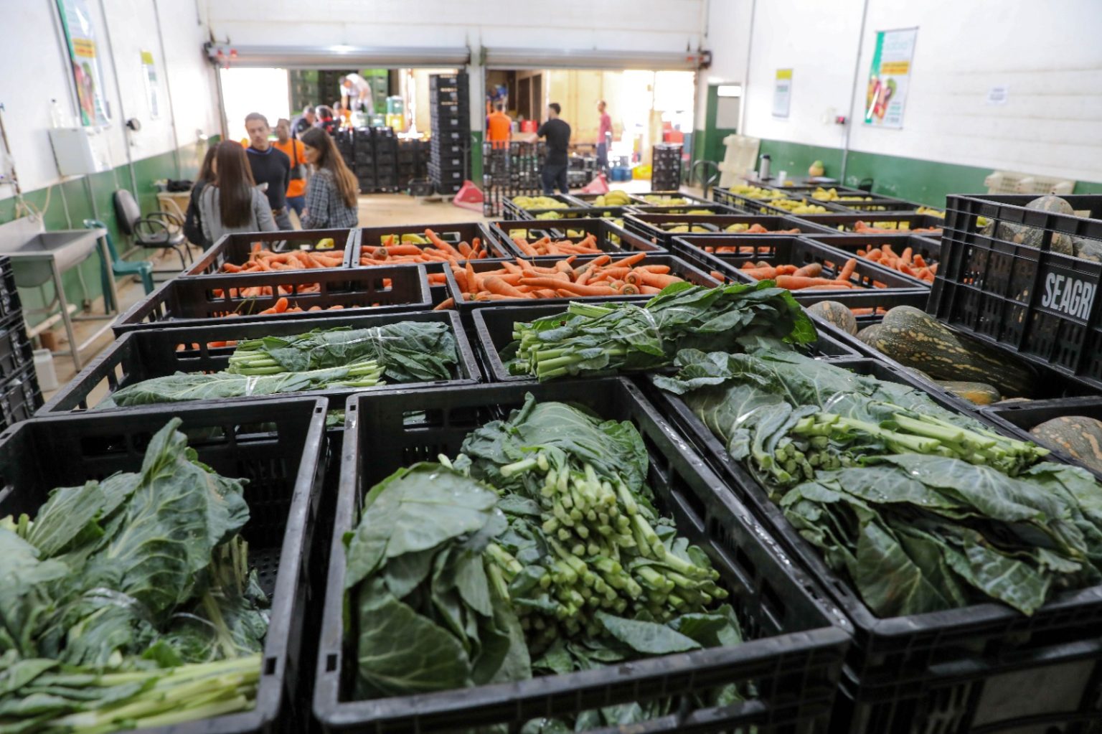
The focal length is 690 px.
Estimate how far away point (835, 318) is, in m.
2.773
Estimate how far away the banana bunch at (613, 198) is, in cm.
645.7
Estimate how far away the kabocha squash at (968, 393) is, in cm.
227.1
